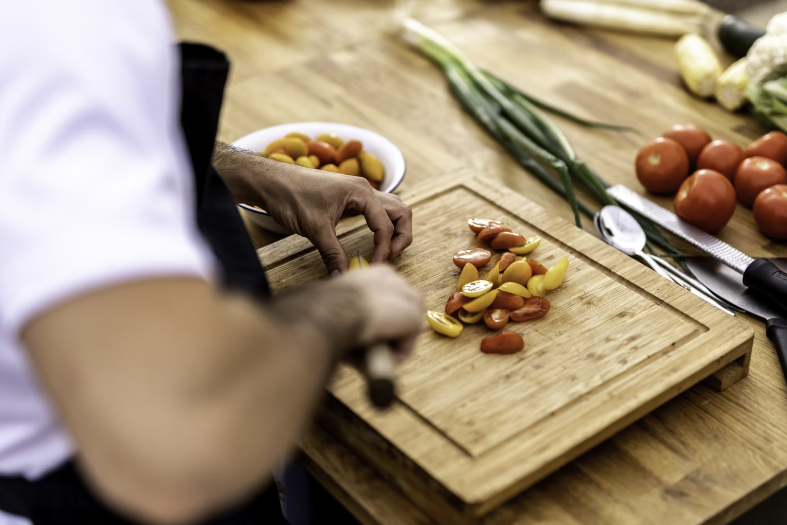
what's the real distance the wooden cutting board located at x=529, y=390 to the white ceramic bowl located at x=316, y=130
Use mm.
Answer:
roughly 513 mm
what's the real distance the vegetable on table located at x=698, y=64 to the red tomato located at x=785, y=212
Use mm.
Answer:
roughly 385 mm
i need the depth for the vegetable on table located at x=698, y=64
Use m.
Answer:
roughly 1.699 m
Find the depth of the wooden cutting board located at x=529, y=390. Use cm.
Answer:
roughly 113.5 cm
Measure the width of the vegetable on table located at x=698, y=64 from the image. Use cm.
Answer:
roughly 5.4 cm
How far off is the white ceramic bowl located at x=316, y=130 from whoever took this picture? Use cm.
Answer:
roughly 150.8 cm
